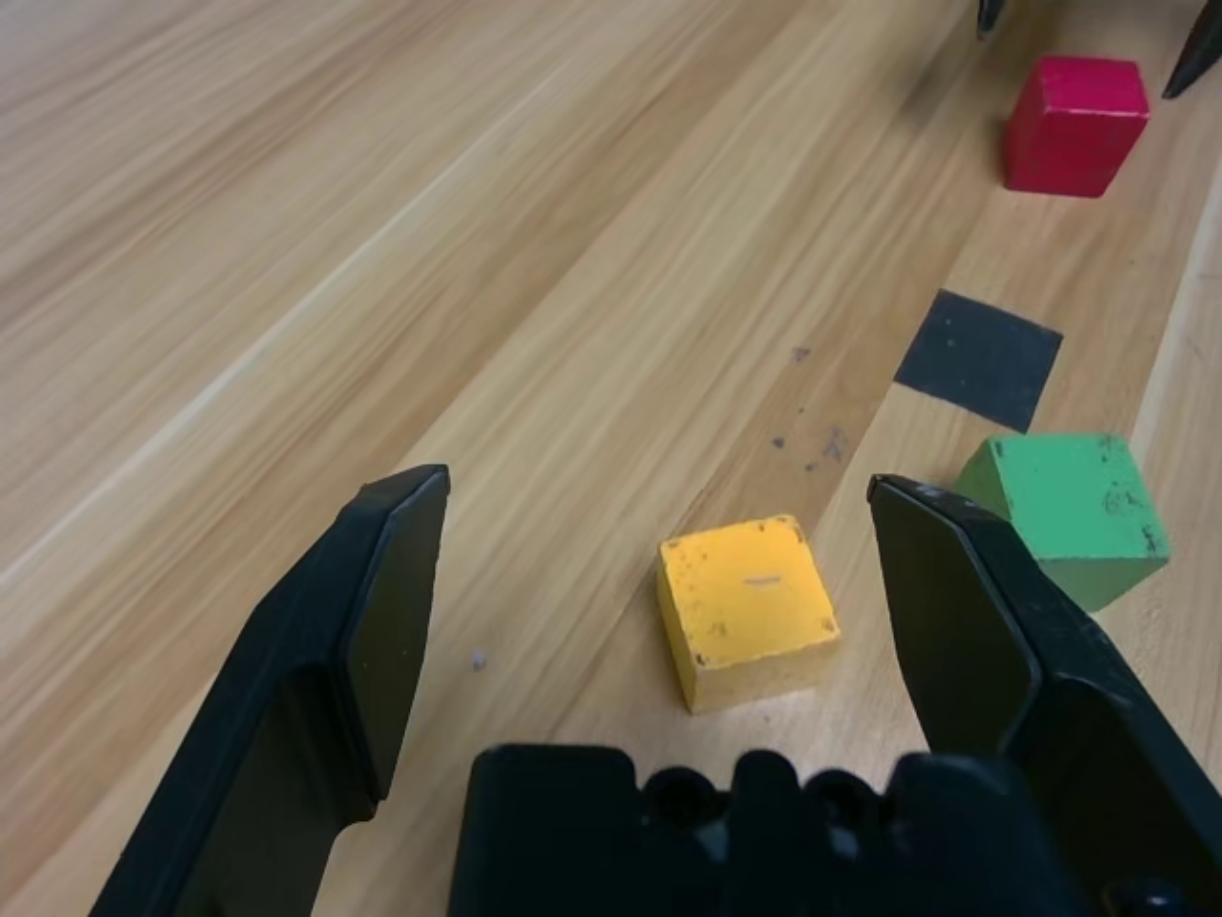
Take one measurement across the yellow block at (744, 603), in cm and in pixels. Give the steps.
Actual size: about 4.9 cm
Opposite edges: (725, 526), (768, 696)
Size in pixels = sqrt((768 - 725)^2 + (696 - 526)^2) = 175 px
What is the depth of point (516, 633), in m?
0.227
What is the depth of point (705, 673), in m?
0.184
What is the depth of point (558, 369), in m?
0.283
